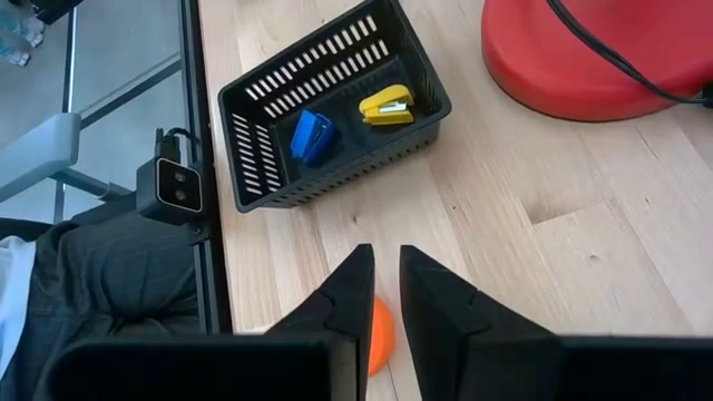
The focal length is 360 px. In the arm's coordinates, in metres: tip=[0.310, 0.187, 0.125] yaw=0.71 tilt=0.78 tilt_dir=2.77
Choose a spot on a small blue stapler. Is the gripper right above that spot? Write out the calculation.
Small blue stapler: pixel (314, 135)
Going straight down, the gripper lands at: (462, 290)
Offset right in the image ≈ -0.099 m
Offset up in the image ≈ 0.119 m
Image right, in the arm's axes = (cos(yaw), sin(yaw)) = (cos(0.71), sin(0.71)) = (0.758, 0.652)
Image up, in the arm's axes = (-sin(yaw), cos(yaw)) = (-0.652, 0.758)
Move = offset right × image right + offset up × image up = -0.099 × (0.758, 0.652) + 0.119 × (-0.652, 0.758) = (-0.153, 0.026) m
Target = tip + move = (0.310, 0.187) + (-0.153, 0.026) = (0.157, 0.213) m
Distance to move = √((-0.153)² + 0.026²) = 0.155 m
Lined up (within 0.02 m)? 0.155 ≥ 0.02, so no
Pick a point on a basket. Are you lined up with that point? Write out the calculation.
Basket: pixel (256, 167)
Going straight down, the gripper lands at: (462, 290)
Offset right in the image ≈ -0.142 m
Offset up in the image ≈ 0.094 m
Image right, in the arm's axes = (cos(yaw), sin(yaw)) = (cos(0.71), sin(0.71)) = (0.758, 0.652)
Image up, in the arm's axes = (-sin(yaw), cos(yaw)) = (-0.652, 0.758)
Move = offset right × image right + offset up × image up = -0.142 × (0.758, 0.652) + 0.094 × (-0.652, 0.758) = (-0.169, -0.021) m
Target = tip + move = (0.310, 0.187) + (-0.169, -0.021) = (0.141, 0.166) m
Distance to move = √((-0.169)² + (-0.021)²) = 0.170 m
Lined up (within 0.02 m)? 0.170 ≥ 0.02, so no
